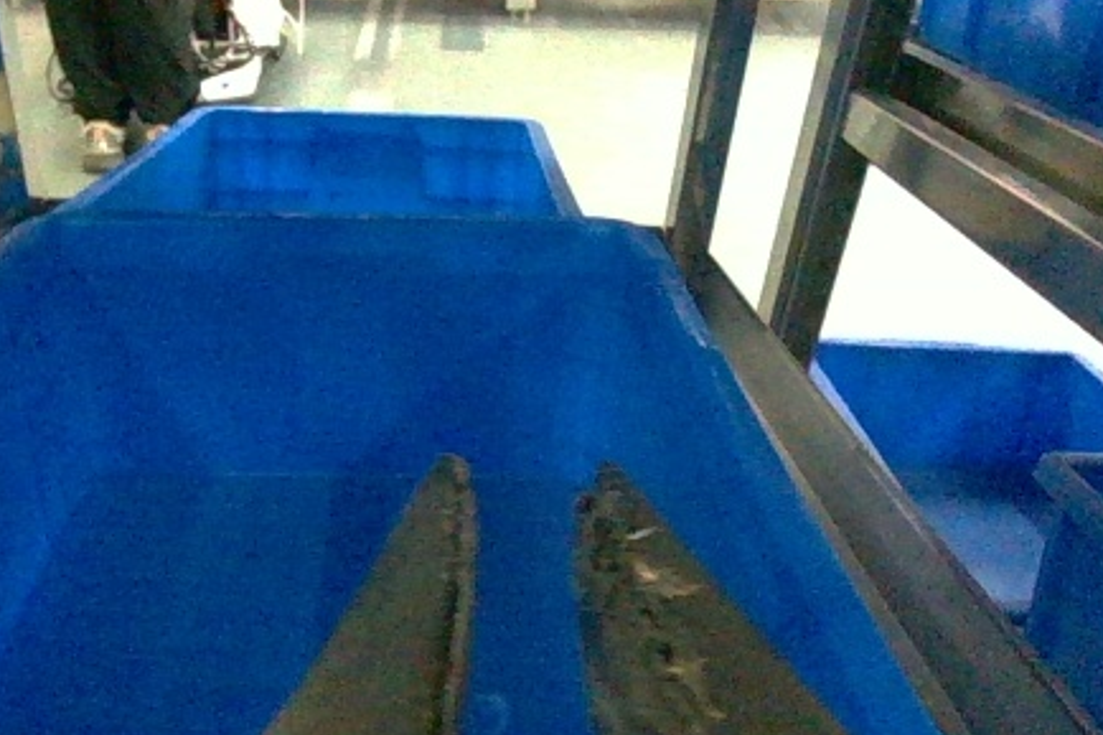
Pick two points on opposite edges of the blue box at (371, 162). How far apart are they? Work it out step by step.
Physical span ≈ 34.5 cm
Edges: (131, 160), (558, 165)
Apparent span = √((558 − 131)² + (165 − 160)²) = 427 px
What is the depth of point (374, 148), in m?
1.009
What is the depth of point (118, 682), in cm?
46.0
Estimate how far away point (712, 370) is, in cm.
39.9
